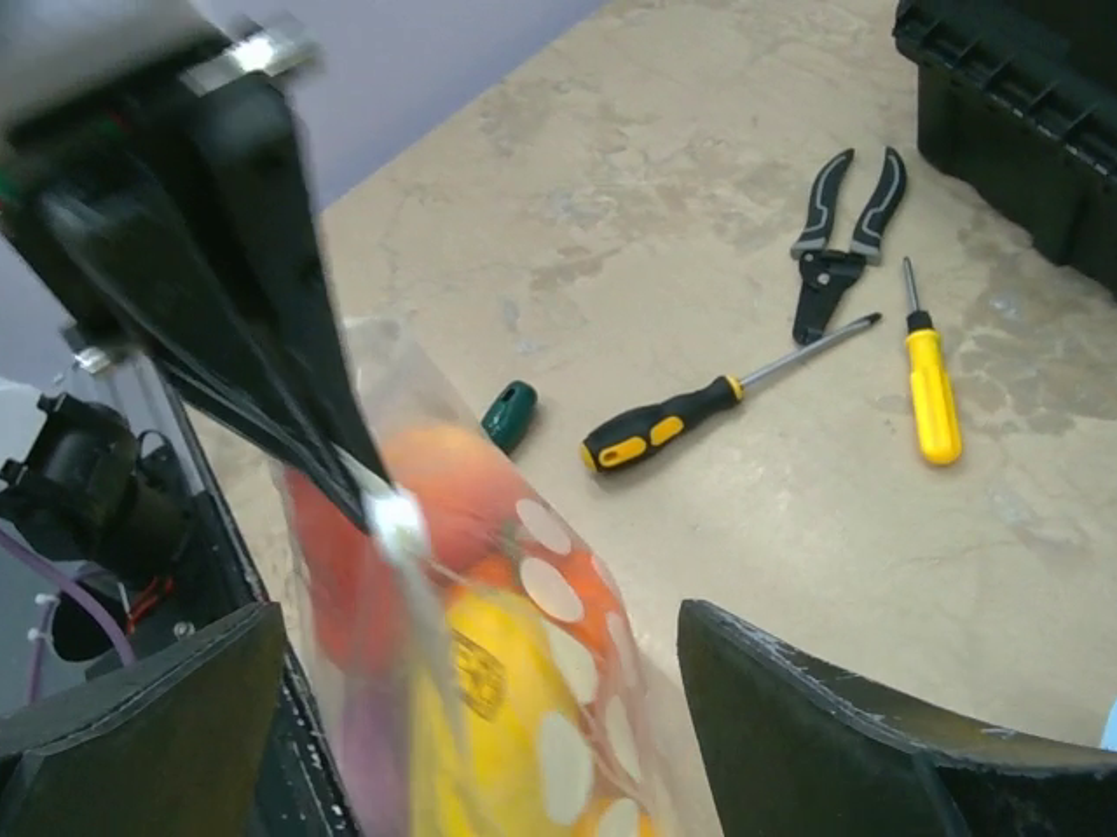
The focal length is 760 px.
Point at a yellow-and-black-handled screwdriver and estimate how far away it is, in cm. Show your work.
Pixel: (634, 435)
Edge pixels: (584, 461), (878, 314)
Apparent size = √((878 − 584)² + (461 − 314)²) = 329 px
Actual size ≈ 20.1 cm
Depth = focal length × actual size / apparent size = 760 × 20.1 / 329 = 46.4 cm
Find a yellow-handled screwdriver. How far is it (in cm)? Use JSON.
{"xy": [938, 431], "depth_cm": 39.3}
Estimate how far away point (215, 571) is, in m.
0.536
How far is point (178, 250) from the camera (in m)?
0.161
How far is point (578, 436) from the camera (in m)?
0.495
